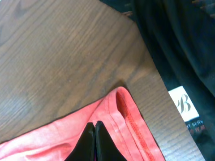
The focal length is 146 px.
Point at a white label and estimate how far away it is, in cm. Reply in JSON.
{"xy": [185, 105], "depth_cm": 16.1}
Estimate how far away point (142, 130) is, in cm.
18.1
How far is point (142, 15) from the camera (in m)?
0.184
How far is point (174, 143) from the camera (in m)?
0.166
